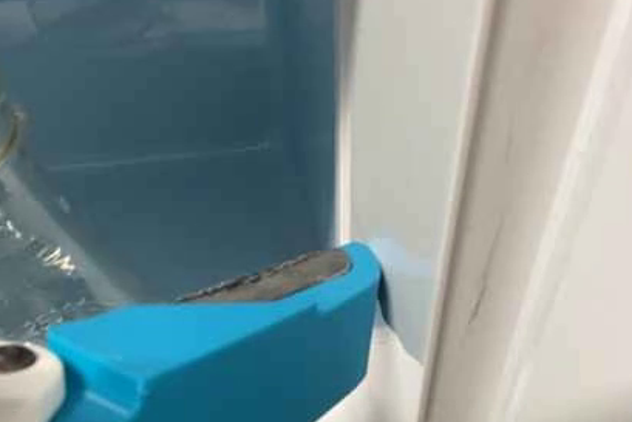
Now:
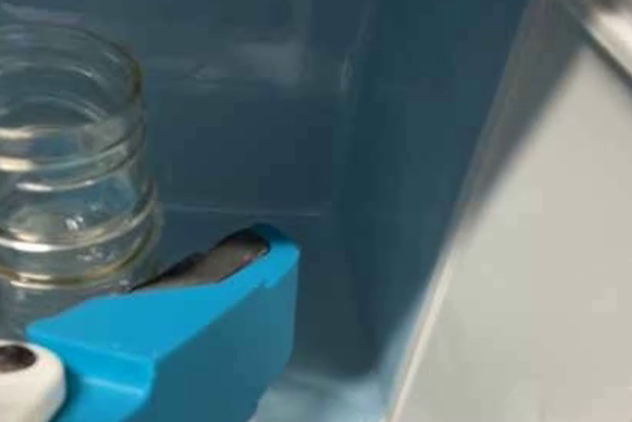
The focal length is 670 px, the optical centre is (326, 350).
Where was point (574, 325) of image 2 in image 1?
[415, 155]
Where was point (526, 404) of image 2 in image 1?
[405, 254]
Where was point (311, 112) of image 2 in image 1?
[241, 48]
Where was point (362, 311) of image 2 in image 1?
[313, 234]
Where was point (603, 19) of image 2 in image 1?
out of view
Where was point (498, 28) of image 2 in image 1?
out of view
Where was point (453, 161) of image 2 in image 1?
[335, 45]
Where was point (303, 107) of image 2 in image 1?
[232, 44]
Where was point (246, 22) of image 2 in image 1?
out of view
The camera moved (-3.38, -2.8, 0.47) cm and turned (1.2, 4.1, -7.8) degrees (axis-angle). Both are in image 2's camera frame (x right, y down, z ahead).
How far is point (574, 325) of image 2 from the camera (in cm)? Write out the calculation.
Match in image 1: (415, 155)
Lens distortion: small
Corrected for the turn = (415, 155) rotated by (-1.2, -4.1, 7.8) degrees = (391, 182)
Parallax in x = 391 − 574 = -183 px
Pixels from centre = 391 − 326 = 65 px
Depth = (focal length × move right − pixels from centre × move ahead) ÷ parallax = (670 × (-3.38) − 65 × 0.47) ÷ (-183) = (-2264.6 − 30.55) ÷ (-183) = -2295.15 ÷ (-183) = 12.5 cm
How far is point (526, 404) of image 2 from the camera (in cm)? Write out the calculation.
Match in image 1: (405, 254)
Lens distortion: small
Corrected for the turn = (405, 254) rotated by (-1.2, -4.1, 7.8) degrees = (368, 277)
Parallax in x = 368 − 526 = -158 px
Pixels from centre = 368 − 326 = 42 px
Depth = (focal length × move right − pixels from centre × move ahead) ÷ parallax = (670 × (-3.38) − 42 × 0.47) ÷ (-158) = (-2264.6 − 19.74) ÷ (-158) = -2284.34 ÷ (-158) = 14.5 cm
